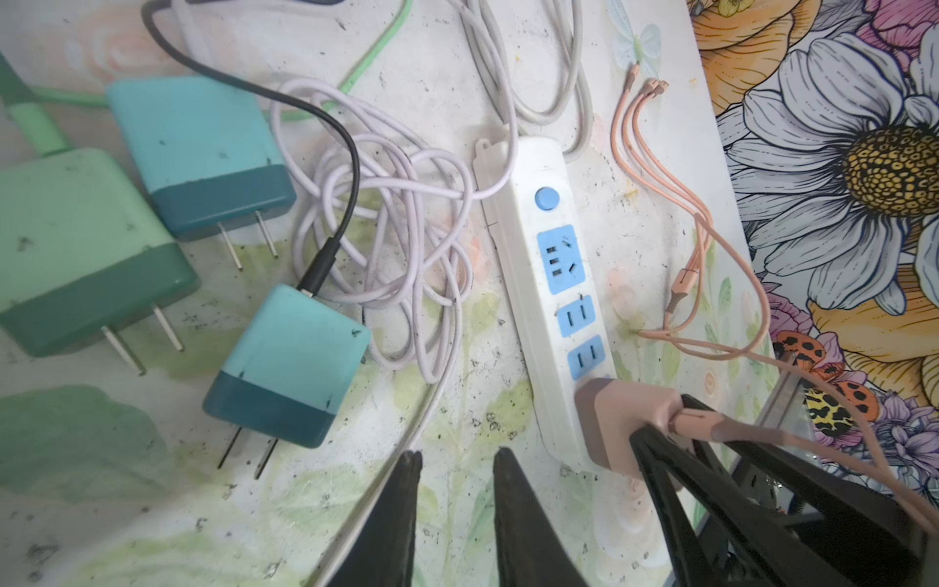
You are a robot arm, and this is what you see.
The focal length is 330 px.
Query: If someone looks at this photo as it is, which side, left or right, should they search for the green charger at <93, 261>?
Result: left
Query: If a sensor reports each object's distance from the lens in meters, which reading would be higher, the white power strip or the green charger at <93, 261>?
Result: the white power strip
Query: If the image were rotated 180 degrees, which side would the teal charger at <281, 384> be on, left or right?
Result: right
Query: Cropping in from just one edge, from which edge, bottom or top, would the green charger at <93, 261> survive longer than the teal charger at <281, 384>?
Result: bottom
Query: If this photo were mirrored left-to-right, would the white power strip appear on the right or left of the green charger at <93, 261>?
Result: left
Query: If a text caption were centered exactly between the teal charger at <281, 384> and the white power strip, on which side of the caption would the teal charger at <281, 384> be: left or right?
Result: left
